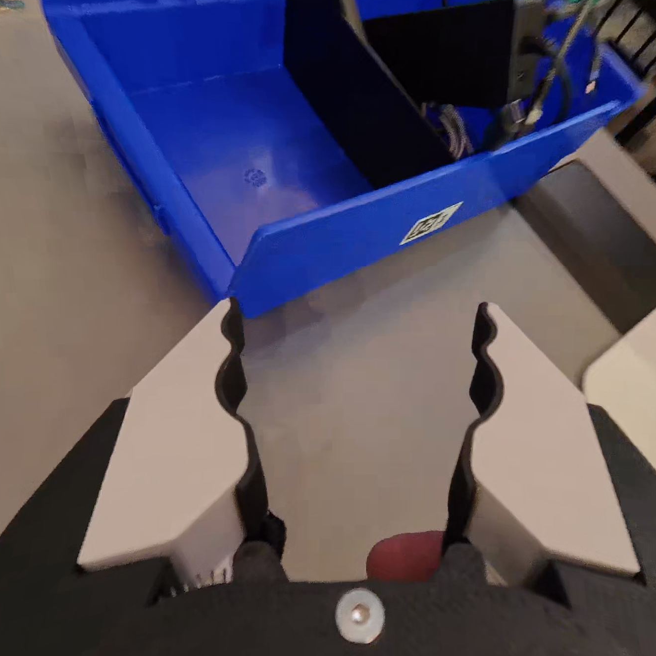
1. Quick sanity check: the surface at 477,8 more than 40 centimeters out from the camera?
No.
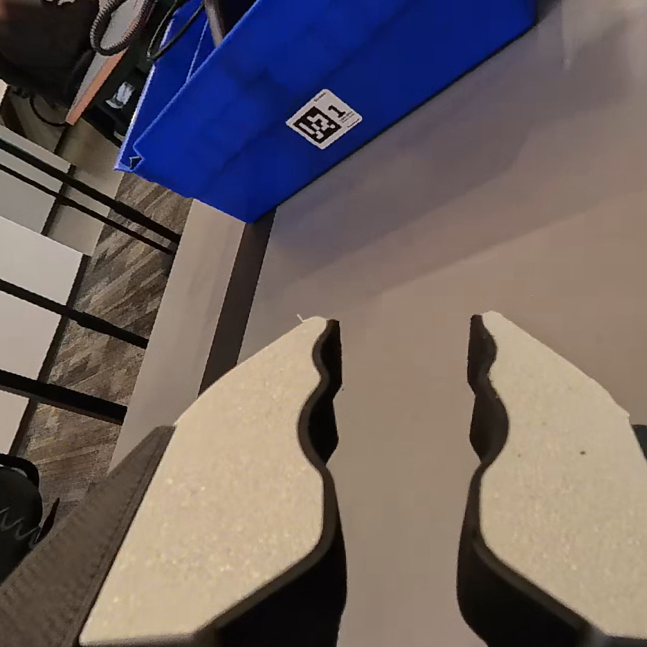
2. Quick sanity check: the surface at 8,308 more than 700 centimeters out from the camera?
No.
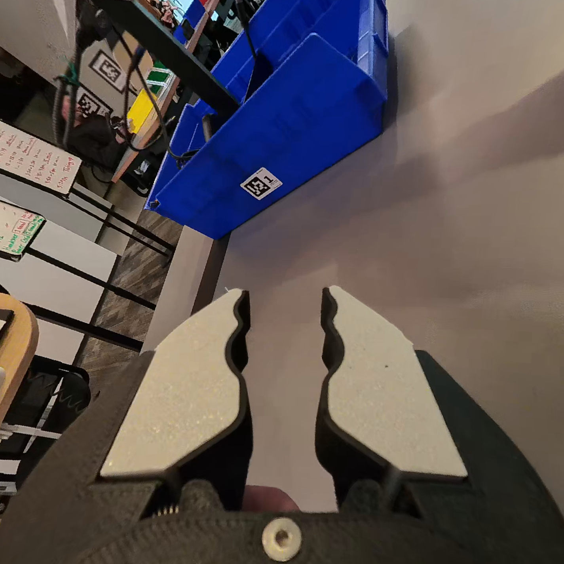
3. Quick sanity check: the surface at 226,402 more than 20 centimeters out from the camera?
No.
